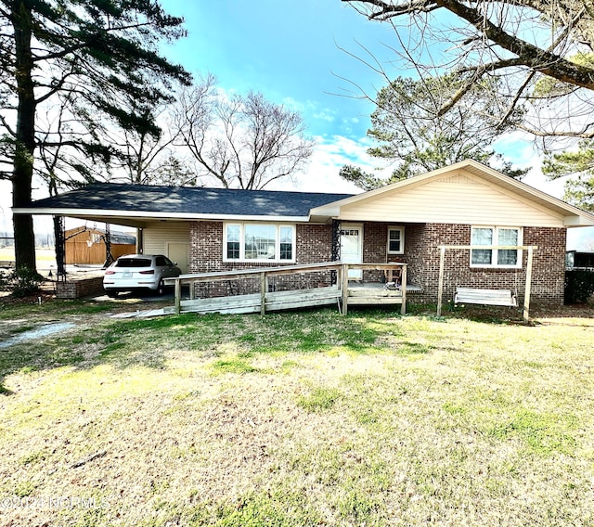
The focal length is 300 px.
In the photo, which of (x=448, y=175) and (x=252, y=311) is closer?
(x=252, y=311)

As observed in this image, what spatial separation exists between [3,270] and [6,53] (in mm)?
7622

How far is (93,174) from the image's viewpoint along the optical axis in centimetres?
1252

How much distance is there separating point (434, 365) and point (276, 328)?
10.3 ft

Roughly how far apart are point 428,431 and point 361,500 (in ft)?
3.63

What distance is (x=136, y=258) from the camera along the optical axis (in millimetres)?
10242

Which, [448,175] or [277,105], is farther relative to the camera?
[277,105]

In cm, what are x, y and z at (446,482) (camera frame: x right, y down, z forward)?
(111, 162, 223)

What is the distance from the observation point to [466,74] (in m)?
4.59

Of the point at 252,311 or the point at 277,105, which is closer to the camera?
the point at 252,311

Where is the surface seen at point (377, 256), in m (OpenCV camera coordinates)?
(2.99, -0.26, 11.23)

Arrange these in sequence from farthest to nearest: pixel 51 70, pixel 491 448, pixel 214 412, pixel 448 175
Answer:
pixel 51 70
pixel 448 175
pixel 214 412
pixel 491 448

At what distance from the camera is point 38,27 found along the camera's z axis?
31.7 ft

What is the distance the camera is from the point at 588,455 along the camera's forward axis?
2.55 meters

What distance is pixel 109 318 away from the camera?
24.1ft

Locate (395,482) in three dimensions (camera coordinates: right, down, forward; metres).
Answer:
(0.73, 1.62, 2.23)

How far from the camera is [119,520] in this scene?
189 centimetres

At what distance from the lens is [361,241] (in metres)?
11.2

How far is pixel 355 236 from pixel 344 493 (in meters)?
9.65

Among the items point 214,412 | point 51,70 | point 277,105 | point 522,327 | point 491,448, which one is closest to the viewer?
point 491,448

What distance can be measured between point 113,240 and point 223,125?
1438 cm

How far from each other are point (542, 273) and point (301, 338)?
29.9 ft

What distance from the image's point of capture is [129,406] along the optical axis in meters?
3.17
